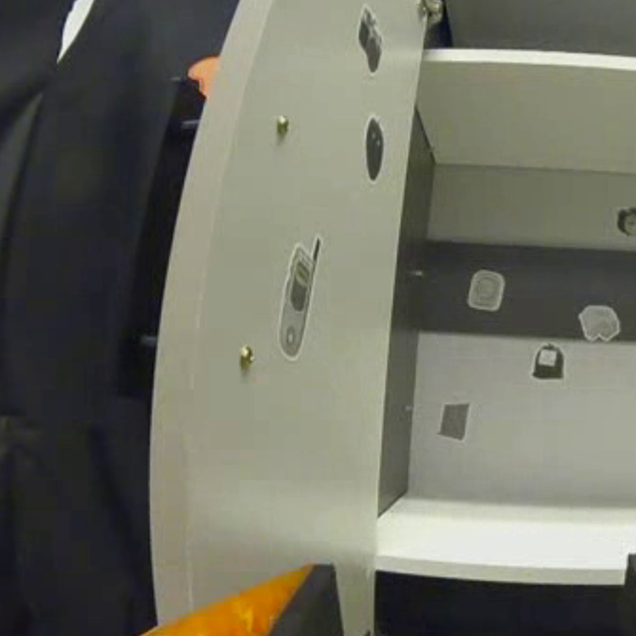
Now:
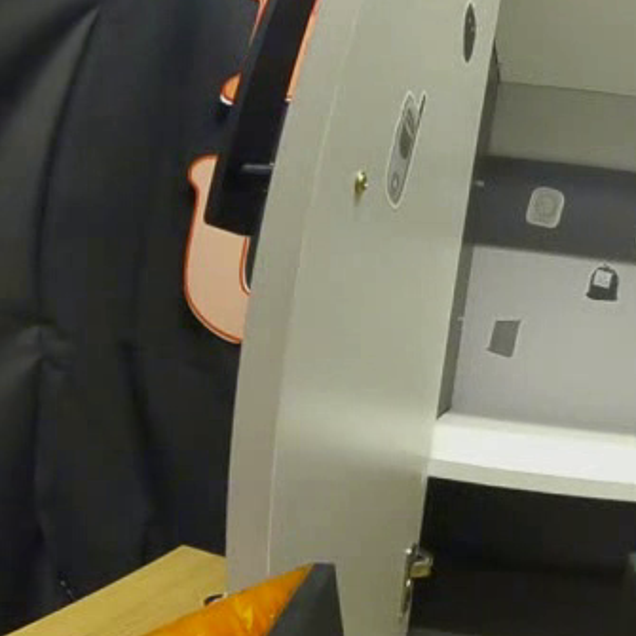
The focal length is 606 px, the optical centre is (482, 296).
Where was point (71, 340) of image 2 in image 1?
[38, 428]
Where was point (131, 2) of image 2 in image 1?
[76, 85]
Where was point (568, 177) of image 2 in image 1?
[507, 258]
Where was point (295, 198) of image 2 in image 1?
[176, 387]
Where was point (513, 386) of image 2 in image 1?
[466, 467]
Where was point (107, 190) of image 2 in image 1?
[62, 279]
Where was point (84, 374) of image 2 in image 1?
[54, 461]
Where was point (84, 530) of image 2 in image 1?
[67, 610]
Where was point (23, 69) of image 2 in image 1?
out of view
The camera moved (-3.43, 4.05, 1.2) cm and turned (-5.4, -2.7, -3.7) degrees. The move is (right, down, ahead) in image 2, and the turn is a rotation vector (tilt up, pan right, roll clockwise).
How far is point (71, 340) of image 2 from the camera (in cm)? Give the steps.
Same point in image 1: (38, 428)
Lens distortion: too large to triangulate
Depth by eye: about 77.0 cm
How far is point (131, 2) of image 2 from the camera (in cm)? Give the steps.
Same point in image 1: (76, 85)
Lens distortion: too large to triangulate
Depth by eye: about 83.9 cm
